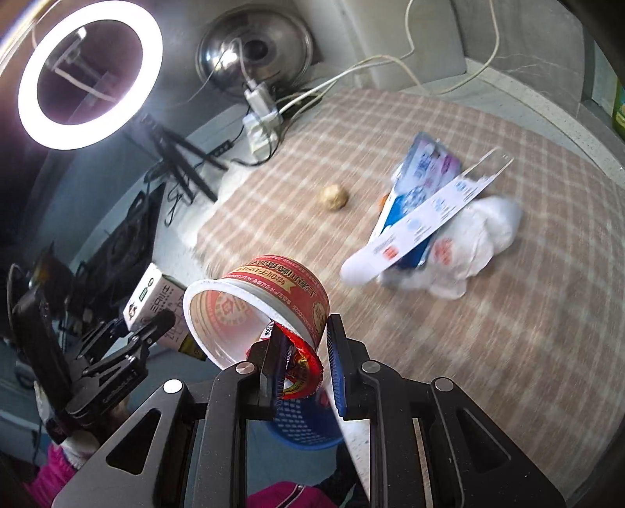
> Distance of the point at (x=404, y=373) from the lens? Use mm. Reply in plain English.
Roughly 165 mm from the viewpoint.
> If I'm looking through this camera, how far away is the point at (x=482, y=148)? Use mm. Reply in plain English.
Somewhere near 248 mm.
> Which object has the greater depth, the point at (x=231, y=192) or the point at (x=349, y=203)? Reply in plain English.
Farther: the point at (x=231, y=192)
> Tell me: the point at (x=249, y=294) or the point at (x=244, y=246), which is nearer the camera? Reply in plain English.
Pretty sure it's the point at (x=249, y=294).
